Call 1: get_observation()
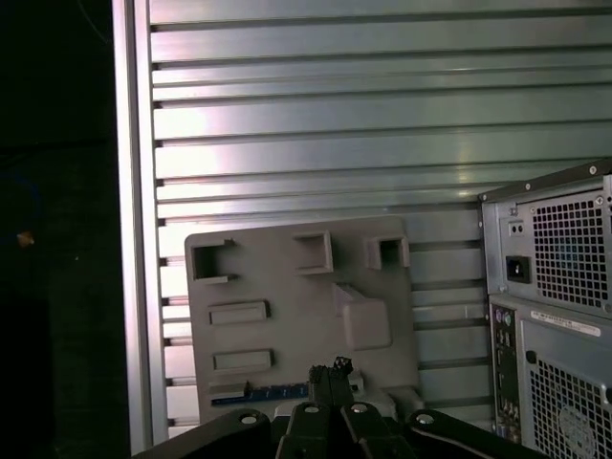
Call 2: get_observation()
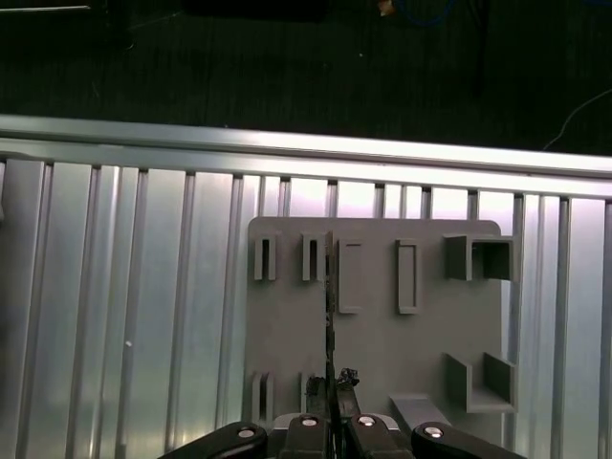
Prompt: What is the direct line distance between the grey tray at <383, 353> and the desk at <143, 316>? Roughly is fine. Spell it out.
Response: One hundred ninety-seven millimetres

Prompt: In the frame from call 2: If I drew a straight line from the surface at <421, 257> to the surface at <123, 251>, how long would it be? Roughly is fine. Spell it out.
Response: Two hundred forty-three millimetres

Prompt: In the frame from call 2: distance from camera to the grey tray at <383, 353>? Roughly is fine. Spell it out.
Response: Three hundred five millimetres

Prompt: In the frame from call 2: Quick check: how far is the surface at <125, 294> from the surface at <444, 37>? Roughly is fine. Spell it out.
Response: One thousand two hundred seventeen millimetres

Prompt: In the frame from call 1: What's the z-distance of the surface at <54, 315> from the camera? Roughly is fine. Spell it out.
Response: One thousand one hundred ninety millimetres

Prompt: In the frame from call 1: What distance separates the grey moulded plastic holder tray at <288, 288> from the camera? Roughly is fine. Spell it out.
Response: Three hundred seventy-two millimetres

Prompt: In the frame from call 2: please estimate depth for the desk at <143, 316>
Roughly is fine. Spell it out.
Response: Three hundred nine millimetres

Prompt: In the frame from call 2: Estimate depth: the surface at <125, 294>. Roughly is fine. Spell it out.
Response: Three hundred nine millimetres

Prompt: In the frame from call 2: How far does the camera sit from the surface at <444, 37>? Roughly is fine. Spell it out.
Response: One thousand one hundred fifty-seven millimetres

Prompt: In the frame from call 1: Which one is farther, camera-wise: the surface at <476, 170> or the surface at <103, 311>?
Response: The surface at <103, 311>

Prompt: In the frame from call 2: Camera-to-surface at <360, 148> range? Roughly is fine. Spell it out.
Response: Three hundred seventeen millimetres

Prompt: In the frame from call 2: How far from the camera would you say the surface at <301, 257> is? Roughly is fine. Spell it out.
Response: Three hundred six millimetres

